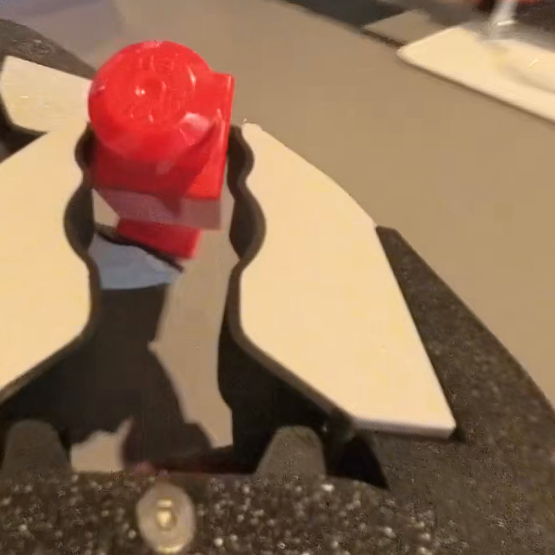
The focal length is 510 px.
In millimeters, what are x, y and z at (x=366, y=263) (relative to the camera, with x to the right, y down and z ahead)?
(13, -3, 89)

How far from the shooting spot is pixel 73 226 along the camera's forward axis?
0.09 m

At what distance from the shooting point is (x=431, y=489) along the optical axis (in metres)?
0.07

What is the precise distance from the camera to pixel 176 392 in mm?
222

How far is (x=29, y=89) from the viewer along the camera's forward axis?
16.7cm

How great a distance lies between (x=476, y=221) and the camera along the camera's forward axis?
0.33 meters

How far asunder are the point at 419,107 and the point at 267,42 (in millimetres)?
157

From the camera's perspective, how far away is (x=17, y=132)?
17.2cm

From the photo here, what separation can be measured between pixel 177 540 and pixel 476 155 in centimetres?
37.5

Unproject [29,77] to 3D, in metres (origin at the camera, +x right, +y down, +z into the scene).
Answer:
(-0.092, -0.074, 0.166)

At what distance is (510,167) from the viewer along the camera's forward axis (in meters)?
0.38

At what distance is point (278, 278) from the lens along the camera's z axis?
0.08 meters

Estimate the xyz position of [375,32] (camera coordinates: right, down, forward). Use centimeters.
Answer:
(10.1, -25.4, 51.8)

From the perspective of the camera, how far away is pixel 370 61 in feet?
1.53

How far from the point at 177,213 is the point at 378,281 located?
59 millimetres
